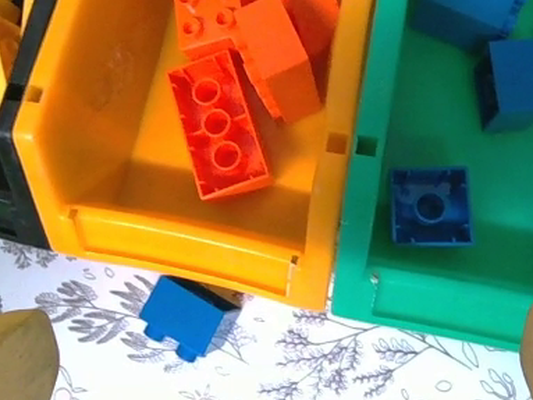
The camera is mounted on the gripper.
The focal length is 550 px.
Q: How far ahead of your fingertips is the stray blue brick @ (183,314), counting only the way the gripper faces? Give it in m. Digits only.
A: 0.096
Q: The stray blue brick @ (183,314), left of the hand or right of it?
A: left
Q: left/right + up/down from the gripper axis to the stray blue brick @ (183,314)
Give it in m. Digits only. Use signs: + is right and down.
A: [-0.040, 0.089]
